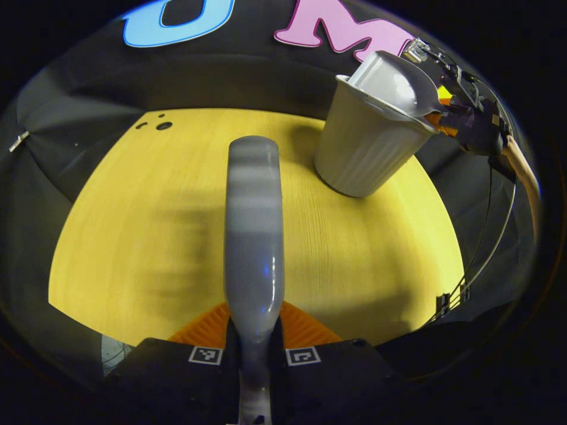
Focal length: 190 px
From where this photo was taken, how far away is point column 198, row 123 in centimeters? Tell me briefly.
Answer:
44.4 centimetres, roughly.
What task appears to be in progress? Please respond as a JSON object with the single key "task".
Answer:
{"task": "tipping a pale scoop-like object into a bin while another gripper holds a grey handle-like object"}
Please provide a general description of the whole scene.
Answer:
A gripper in the foreground holds a smooth grey, handle-like object above a yellow wood-grain tabletop. At the upper right, a second gripper holds a pale scoop-like object at the mouth of a whitish bin. The surroundings are dark, with large blue and pink letter shapes visible at the top.
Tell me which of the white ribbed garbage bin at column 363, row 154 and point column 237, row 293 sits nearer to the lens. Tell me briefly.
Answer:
Going with point column 237, row 293.
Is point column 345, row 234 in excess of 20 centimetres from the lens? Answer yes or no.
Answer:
yes
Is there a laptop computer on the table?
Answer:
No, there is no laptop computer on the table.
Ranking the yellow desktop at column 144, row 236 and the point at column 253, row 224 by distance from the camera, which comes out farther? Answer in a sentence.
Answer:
I'd go with the yellow desktop.
